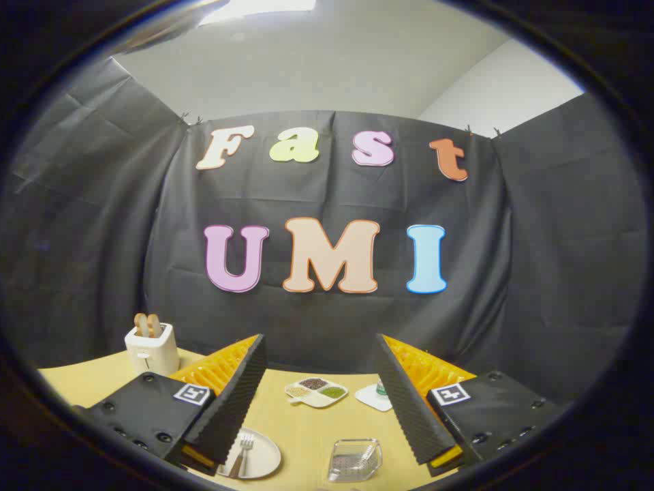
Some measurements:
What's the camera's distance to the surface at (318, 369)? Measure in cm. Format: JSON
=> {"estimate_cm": 72.9}
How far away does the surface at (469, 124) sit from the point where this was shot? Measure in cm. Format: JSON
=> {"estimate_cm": 113.1}
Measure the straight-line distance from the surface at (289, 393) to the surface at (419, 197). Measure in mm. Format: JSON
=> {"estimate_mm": 946}
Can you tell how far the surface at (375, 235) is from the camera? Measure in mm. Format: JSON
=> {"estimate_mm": 836}
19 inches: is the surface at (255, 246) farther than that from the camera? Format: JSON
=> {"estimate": true}
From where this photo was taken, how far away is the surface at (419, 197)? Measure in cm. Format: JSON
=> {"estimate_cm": 86.6}
